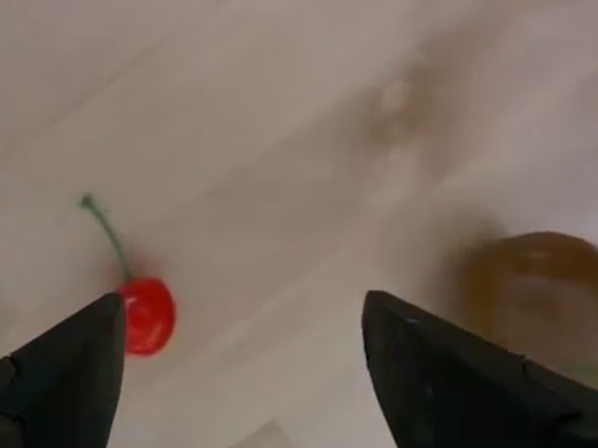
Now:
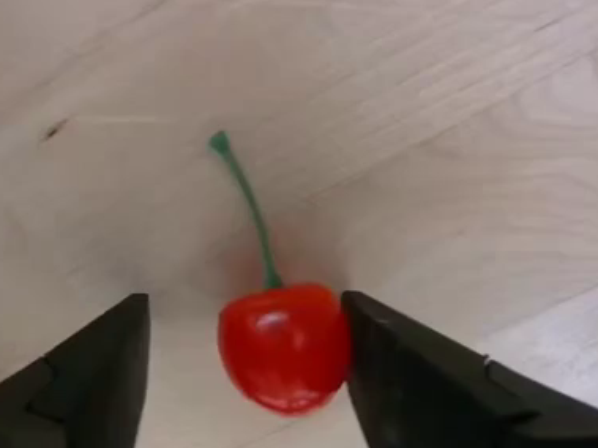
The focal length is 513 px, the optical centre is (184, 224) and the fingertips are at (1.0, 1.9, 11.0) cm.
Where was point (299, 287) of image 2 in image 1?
[143, 280]
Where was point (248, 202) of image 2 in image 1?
[108, 234]
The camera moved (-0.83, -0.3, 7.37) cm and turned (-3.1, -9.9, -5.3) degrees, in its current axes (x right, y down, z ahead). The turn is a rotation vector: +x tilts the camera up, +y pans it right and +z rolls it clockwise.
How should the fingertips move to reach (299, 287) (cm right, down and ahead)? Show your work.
In image 1: (143, 280)
Lens distortion: small
With the camera's turn undone = (143, 280) rotated by (3.1, 9.9, 5.3) degrees = (228, 252)
Disparity in x = 228 − 299 = -71 px
Pixels from centre = 228 − 184 = 44 px
Depth = (focal length × move right − pixels from centre × move ahead) ÷ disparity = (513 × (-0.83) − 44 × 7.37) ÷ (-71) = (-425.79 − 324.28) ÷ (-71) = -750.07 ÷ (-71) = 10.6 cm
Right of the camera = (x − centre x) × depth ÷ focal length = (299 − 184) × 10.6 ÷ 513 = 2.4 cm
Down from the camera = (y − centre y) × depth ÷ focal length = (287 − 224) × 10.6 ÷ 513 = 1.3 cm
From the fingertips = (right, down, depth) − fingertips = (2.4, 1.3, 10.6) − (1.0, 1.9, 11.0) = (1.4, -0.6, -0.4) cm
Would the fingertips close on that exact spot? yes
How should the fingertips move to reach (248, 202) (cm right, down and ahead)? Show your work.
In image 1: (108, 234)
Lens distortion: small
With the camera's turn undone = (108, 234) rotated by (3.1, 9.9, 5.3) degrees = (198, 203)
Disparity in x = 198 − 248 = -50 px
Pixels from centre = 198 − 184 = 14 px
Depth = (focal length × move right − pixels from centre × move ahead) ÷ disparity = (513 × (-0.83) − 14 × 7.37) ÷ (-50) = (-425.79 − 103.18) ÷ (-50) = -528.97 ÷ (-50) = 10.6 cm
Right of the camera = (x − centre x) × depth ÷ focal length = (248 − 184) × 10.6 ÷ 513 = 1.3 cm
Down from the camera = (y − centre y) × depth ÷ focal length = (202 − 224) × 10.6 ÷ 513 = -0.5 cm
From the fingertips = (right, down, depth) − fingertips = (1.3, -0.5, 10.6) − (1.0, 1.9, 11.0) = (0.3, -2.4, -0.4) cm
Would the fingertips close on that exact spot? no
